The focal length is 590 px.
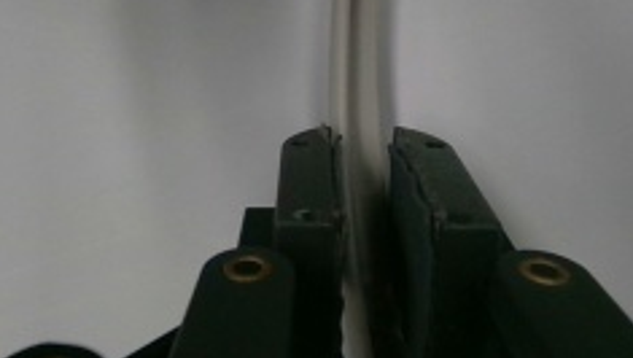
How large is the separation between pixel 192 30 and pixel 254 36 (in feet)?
0.05

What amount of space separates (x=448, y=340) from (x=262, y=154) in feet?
0.14

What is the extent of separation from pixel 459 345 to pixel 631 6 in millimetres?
66

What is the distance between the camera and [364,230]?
0.318 ft

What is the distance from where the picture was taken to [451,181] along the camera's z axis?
0.260ft

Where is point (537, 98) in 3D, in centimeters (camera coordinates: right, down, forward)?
(3.6, -1.3, 9.6)

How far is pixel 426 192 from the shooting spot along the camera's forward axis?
0.256 feet

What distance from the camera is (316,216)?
0.246ft

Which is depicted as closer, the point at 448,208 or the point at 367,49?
the point at 448,208

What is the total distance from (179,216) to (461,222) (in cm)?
5.1

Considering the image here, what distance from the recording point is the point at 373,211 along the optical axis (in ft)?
0.32

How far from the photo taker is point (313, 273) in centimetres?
7.5

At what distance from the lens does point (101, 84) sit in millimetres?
137

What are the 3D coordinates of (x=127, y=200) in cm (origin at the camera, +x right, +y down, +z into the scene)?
(-3.4, 0.4, 10.7)

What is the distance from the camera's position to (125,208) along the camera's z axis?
105mm

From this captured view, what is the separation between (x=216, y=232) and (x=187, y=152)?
0.056ft

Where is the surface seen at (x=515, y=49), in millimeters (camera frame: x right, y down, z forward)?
(34, -22, 99)

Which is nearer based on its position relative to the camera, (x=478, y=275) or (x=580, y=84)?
(x=478, y=275)

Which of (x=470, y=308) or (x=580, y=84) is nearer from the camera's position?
(x=470, y=308)

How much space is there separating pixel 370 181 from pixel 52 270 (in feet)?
0.19

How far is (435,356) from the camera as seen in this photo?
79 mm
